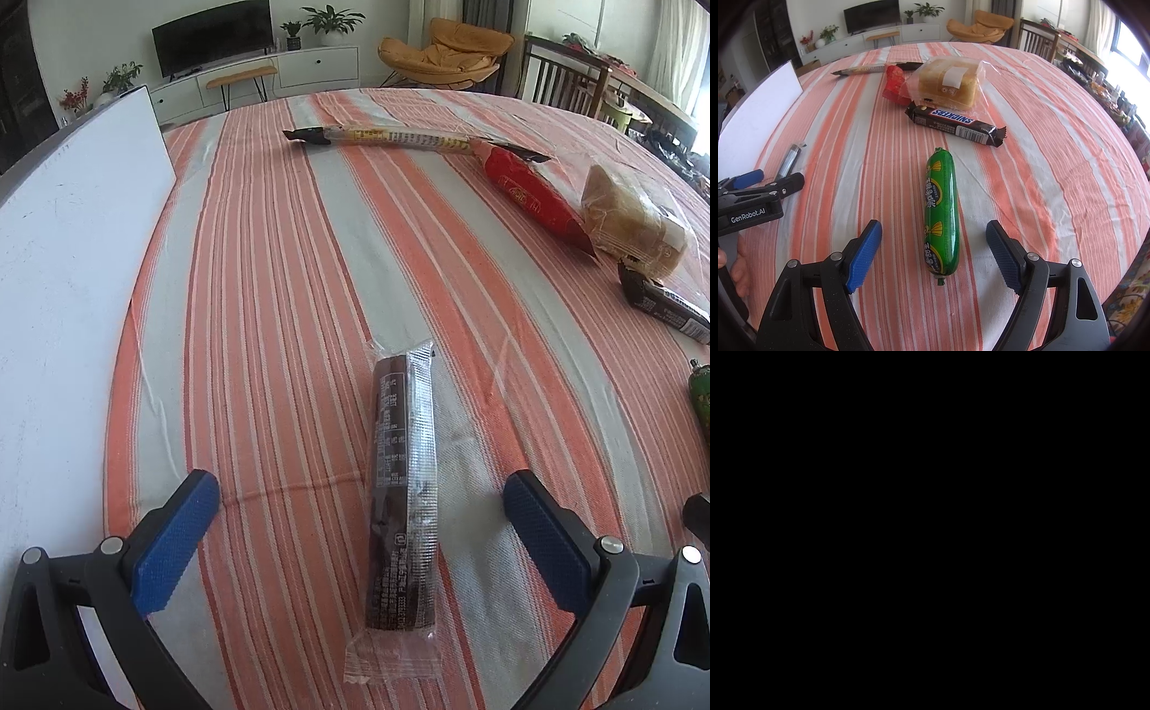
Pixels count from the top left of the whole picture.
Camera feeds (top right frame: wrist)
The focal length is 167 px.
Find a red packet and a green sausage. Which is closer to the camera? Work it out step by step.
Red packet: at (893, 85), depth ≈ 18.9 cm
Green sausage: at (941, 213), depth ≈ 10.2 cm
Comparison: 10.2 < 18.9
Answer: green sausage
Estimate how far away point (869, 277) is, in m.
0.099
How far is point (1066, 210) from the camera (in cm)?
11.8
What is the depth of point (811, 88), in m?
0.282
